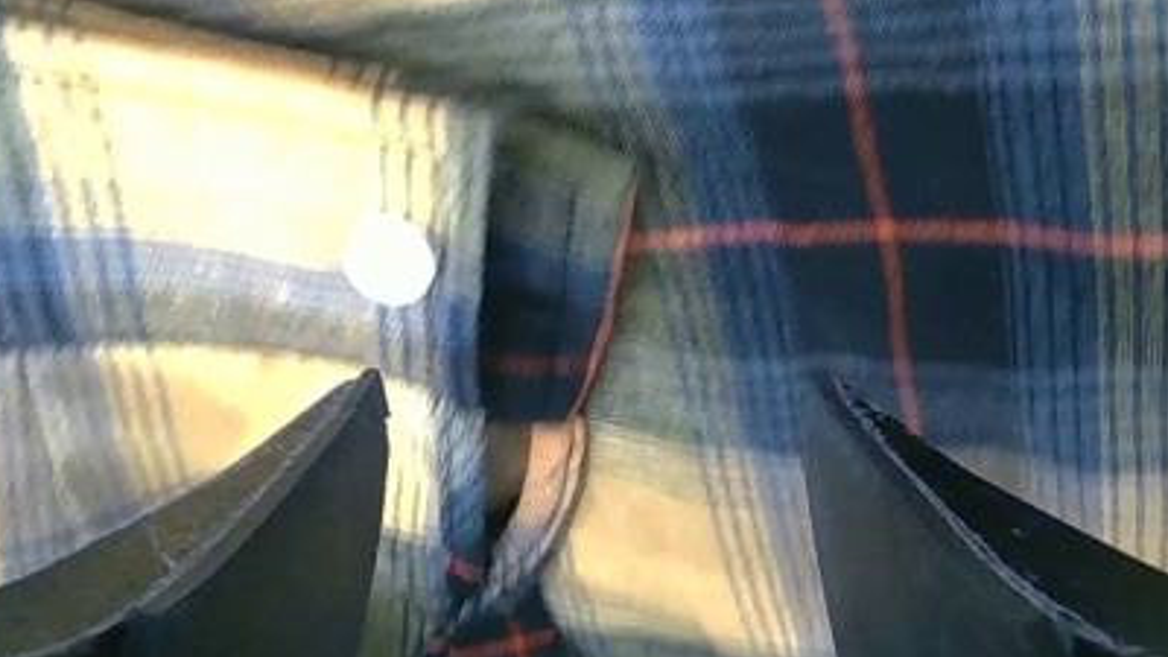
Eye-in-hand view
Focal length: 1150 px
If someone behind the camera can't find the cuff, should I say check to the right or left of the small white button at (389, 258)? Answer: left
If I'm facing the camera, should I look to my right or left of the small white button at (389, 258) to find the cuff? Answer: right
